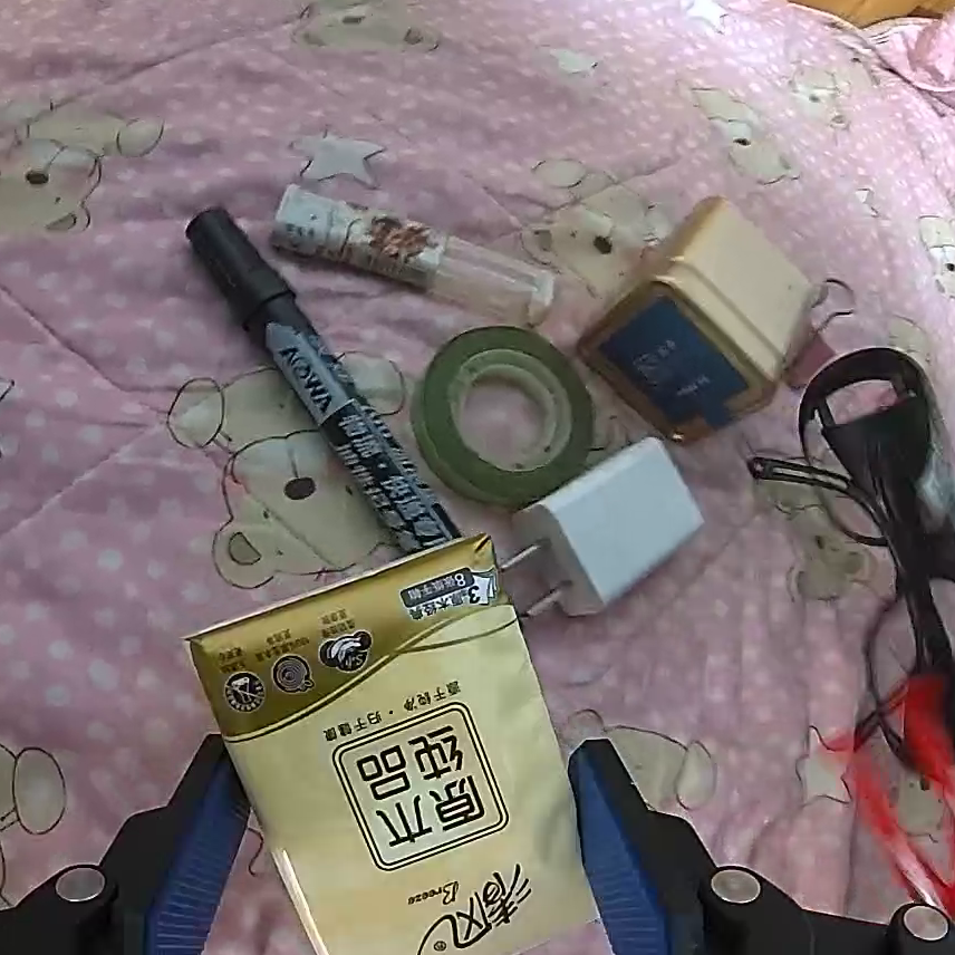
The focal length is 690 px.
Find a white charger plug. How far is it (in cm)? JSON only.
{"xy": [603, 537], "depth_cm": 16.5}
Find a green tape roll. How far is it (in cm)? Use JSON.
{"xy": [503, 413], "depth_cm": 18.0}
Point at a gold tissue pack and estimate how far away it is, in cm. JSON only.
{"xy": [395, 775], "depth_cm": 10.4}
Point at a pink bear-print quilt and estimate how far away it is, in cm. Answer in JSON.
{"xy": [50, 441], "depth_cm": 14.7}
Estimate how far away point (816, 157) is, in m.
0.26
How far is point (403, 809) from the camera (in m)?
0.10
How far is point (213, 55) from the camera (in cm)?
17.3
